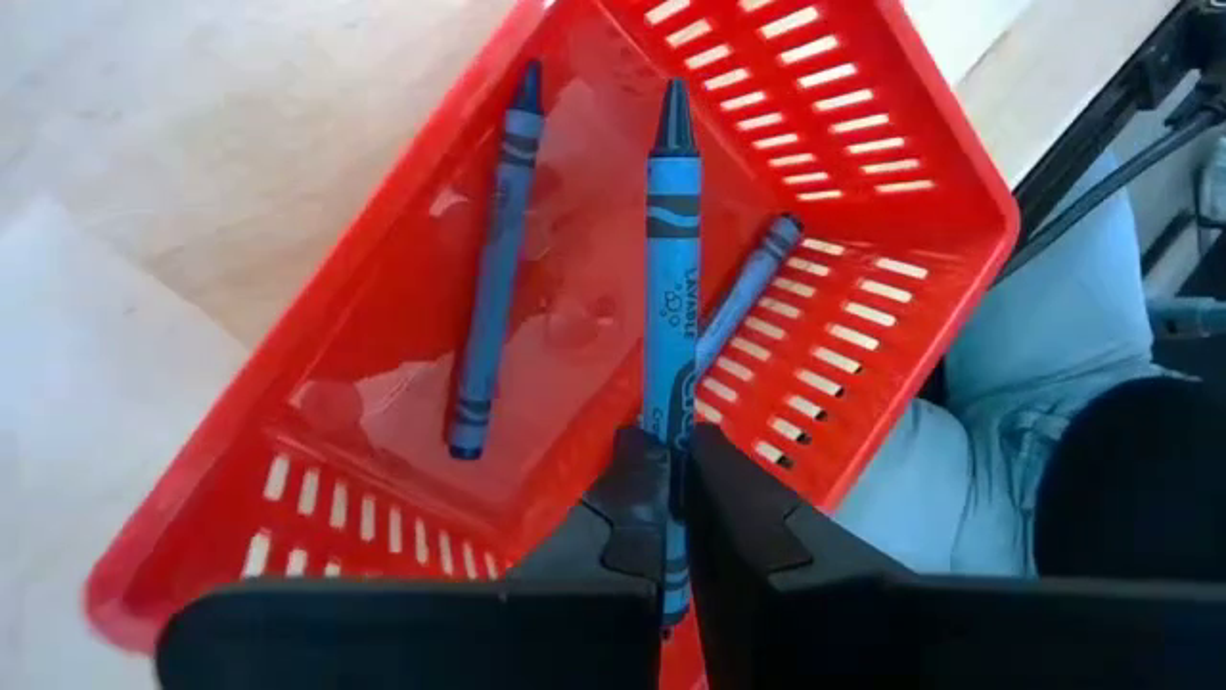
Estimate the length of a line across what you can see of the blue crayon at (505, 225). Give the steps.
Actual size ≈ 9.2 cm
Endpoints: (463, 459), (535, 61)
Size in the image = √((535 - 463)² + (459 - 61)²) = 404 px
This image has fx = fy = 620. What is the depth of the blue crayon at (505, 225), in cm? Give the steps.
Depth = focal length · actual size / size in the image = 620 · 9.2 / 404 = 14.1 cm
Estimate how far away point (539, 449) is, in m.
0.166
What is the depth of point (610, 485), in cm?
7.9
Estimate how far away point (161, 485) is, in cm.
8.1
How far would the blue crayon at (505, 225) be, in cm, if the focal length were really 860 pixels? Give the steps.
Depth = focal length · actual size / size in the image = 860 · 9.2 / 404 = 19.6 cm
